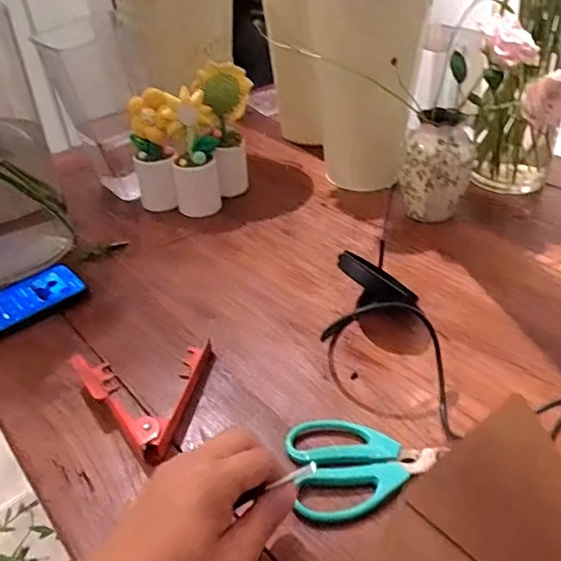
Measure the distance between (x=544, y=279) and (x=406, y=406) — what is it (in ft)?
0.879

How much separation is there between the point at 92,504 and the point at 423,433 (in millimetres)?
282

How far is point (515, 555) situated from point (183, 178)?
61.7 cm

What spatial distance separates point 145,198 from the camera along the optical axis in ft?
2.661

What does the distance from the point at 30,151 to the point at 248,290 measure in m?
0.325

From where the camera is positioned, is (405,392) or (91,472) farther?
(405,392)

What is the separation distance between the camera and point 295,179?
2.834ft

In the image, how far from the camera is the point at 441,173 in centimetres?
69.0

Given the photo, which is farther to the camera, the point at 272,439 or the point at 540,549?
the point at 272,439

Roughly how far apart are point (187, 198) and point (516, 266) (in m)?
0.458

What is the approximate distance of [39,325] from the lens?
601mm

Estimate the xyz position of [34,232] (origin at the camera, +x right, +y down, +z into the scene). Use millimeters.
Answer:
(-365, -71, 796)

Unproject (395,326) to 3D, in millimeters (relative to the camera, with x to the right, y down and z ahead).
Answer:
(121, 49, 569)

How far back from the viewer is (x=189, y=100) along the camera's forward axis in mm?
746

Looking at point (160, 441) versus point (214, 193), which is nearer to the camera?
point (160, 441)

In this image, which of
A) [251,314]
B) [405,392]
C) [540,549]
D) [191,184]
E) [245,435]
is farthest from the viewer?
[191,184]

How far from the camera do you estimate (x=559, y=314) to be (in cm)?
58.0

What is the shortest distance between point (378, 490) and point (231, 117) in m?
0.579

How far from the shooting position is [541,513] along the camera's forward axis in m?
0.311

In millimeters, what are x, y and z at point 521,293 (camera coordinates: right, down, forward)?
(277, 15, 617)

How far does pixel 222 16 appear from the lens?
0.836m

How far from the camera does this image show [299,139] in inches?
39.49

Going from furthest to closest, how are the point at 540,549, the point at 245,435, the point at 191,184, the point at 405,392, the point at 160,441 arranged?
1. the point at 191,184
2. the point at 405,392
3. the point at 160,441
4. the point at 245,435
5. the point at 540,549
